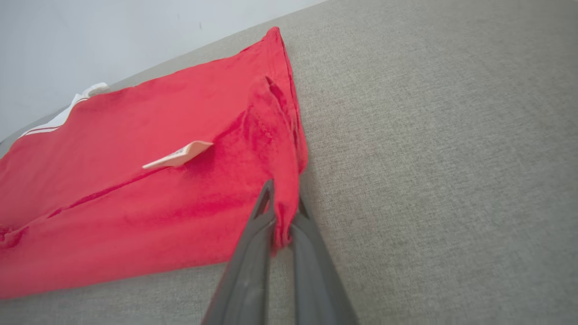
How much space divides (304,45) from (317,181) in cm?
17.8

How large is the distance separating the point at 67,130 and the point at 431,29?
1.393 ft

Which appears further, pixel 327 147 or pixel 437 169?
pixel 327 147

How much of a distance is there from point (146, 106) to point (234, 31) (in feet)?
1.24

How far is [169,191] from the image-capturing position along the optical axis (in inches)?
6.25

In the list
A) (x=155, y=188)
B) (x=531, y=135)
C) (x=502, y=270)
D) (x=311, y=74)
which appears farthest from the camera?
(x=311, y=74)

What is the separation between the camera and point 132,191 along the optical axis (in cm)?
16.9

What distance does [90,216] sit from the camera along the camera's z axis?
162 millimetres

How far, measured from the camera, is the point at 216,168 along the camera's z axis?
16.0cm

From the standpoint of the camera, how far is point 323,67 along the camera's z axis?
202mm

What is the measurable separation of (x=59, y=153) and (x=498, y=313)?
1.292ft

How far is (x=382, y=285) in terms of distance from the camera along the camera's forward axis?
0.10m

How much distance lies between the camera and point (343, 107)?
0.17 m

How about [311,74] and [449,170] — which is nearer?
[449,170]

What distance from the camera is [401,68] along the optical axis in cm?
17.7

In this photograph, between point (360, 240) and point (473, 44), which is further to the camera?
point (473, 44)

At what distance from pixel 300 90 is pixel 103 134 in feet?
0.73

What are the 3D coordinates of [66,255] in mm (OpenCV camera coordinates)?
(-163, 55, 150)

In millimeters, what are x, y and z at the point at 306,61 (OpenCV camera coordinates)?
(15, -119, 218)

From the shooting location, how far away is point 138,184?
0.17m

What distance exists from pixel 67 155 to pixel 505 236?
0.38m

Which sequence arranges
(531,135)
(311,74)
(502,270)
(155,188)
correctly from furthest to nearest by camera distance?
(311,74), (155,188), (531,135), (502,270)

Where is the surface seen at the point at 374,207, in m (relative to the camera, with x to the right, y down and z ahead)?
(0.047, 0.016, 0.124)
